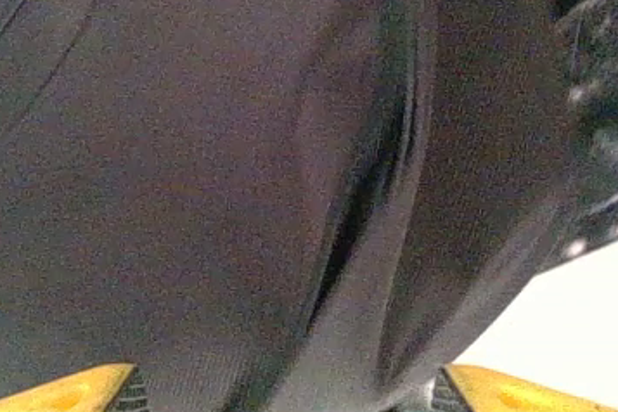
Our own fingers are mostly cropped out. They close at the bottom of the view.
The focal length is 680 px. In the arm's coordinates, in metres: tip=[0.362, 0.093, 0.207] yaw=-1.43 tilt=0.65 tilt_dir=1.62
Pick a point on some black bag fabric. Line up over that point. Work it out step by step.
Black bag fabric: pixel (191, 97)
Where the gripper would land: (608, 78)
Error right in the image ≈ -0.122 m
Error up in the image ≈ -0.011 m
Image right, in the arm's axes = (cos(yaw), sin(yaw)) = (cos(-1.43), sin(-1.43)) = (0.140, -0.990)
Image up, in the arm's axes = (-sin(yaw), cos(yaw)) = (0.990, 0.140)
Move = error right * image right + error up * image up = -0.122 * (0.140, -0.990) + (-0.011) * (0.990, 0.140) = (-0.028, 0.119) m
Target = tip + move = (0.362, 0.093) + (-0.028, 0.119) = (0.334, 0.212) m
Length of the move = sqrt((-0.028)^2 + 0.119^2) = 0.122 m
Already lined up (within 0.02 m)? 0.122 >= 0.02, so no
